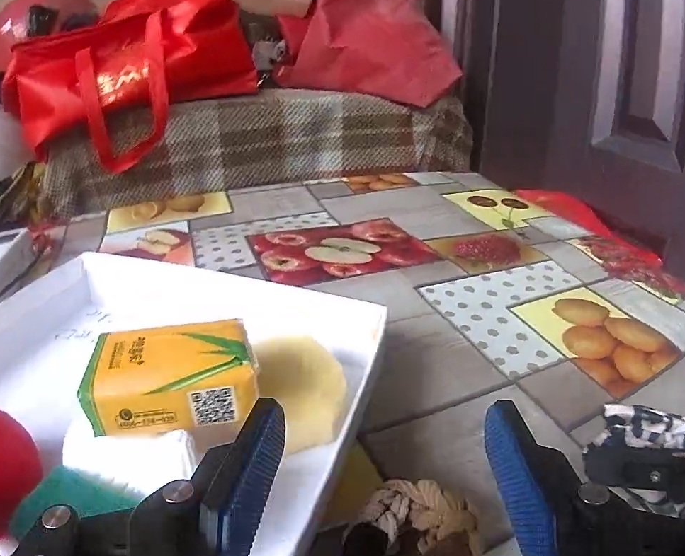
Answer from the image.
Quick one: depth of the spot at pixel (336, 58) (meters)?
0.637 meters.

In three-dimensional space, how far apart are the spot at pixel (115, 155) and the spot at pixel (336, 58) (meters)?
0.368 meters.

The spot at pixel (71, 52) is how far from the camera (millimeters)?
498 millimeters.

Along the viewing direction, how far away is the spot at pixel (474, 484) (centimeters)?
17.9 centimeters.

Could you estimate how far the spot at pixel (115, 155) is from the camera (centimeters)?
56.6 centimeters.

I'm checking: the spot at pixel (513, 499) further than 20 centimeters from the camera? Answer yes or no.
No.

